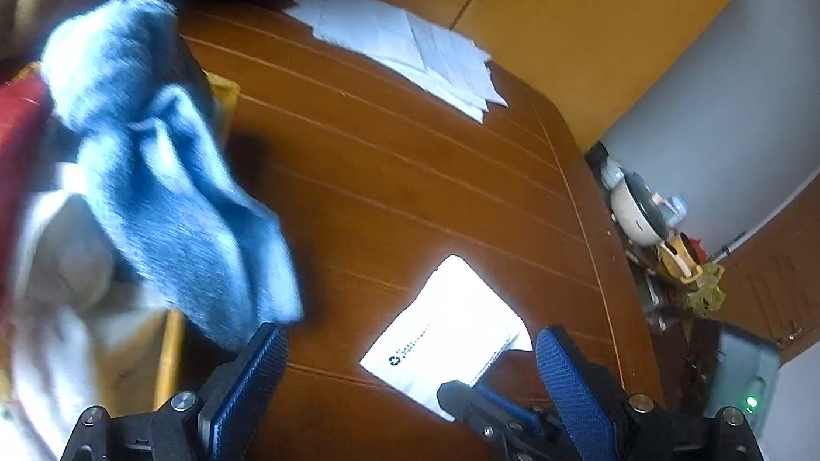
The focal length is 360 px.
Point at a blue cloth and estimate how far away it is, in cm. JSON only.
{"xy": [126, 85], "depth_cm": 9.0}
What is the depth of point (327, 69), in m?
0.337
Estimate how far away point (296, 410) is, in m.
0.154
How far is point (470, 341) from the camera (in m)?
0.187
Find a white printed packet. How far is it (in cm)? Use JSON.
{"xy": [454, 330], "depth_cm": 18.8}
